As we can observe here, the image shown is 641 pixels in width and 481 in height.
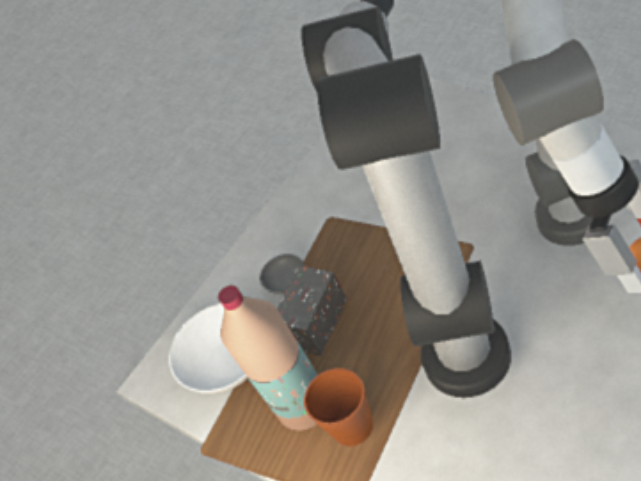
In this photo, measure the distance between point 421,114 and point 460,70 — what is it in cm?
199.1

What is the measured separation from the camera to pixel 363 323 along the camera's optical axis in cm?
151.4

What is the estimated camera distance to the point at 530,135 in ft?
3.252

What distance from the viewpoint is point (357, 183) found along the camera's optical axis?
1711 mm

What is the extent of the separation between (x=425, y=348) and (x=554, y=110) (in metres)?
0.534

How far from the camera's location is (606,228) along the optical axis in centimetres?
106.3

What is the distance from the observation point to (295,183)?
1.760m

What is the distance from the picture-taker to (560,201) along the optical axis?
143.5 centimetres

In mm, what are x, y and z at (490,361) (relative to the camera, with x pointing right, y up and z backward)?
(252, -178, -1359)

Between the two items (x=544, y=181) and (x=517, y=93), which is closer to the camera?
(x=517, y=93)

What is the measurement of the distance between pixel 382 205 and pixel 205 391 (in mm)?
534

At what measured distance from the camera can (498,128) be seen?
168.8cm

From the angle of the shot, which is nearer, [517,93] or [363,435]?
[517,93]

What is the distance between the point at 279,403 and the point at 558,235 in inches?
20.27

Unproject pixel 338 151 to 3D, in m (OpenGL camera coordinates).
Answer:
(0.019, 0.094, -0.993)

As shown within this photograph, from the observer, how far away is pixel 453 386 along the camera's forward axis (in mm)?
1353
